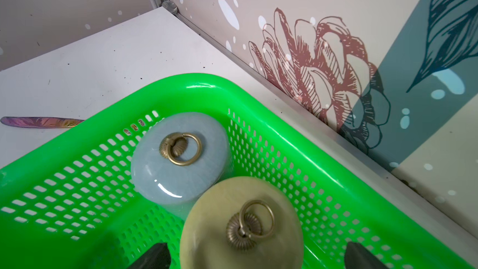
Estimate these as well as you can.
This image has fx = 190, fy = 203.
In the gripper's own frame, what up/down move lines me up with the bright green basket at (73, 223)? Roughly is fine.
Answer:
0.05 m down.
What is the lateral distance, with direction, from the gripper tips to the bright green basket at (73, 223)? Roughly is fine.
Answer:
0.18 m to the left.
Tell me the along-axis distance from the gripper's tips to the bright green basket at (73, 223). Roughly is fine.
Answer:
0.06 m.
